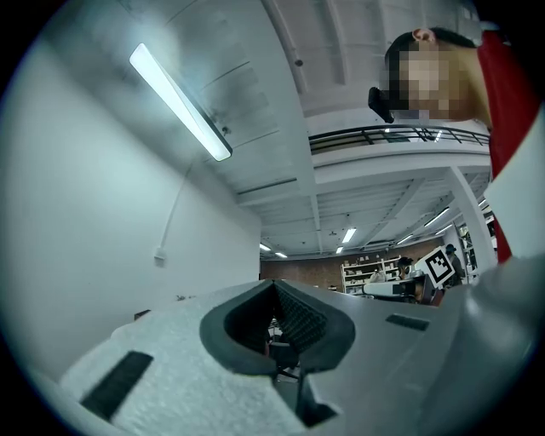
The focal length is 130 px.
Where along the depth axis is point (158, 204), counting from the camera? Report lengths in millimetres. 966 mm.
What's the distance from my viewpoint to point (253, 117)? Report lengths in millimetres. 1102 mm.
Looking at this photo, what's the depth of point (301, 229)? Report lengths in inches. 147.9 in.
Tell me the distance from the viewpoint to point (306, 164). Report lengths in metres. 1.358 m.
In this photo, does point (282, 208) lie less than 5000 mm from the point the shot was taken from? Yes.
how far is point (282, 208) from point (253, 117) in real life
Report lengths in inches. 73.1 in.
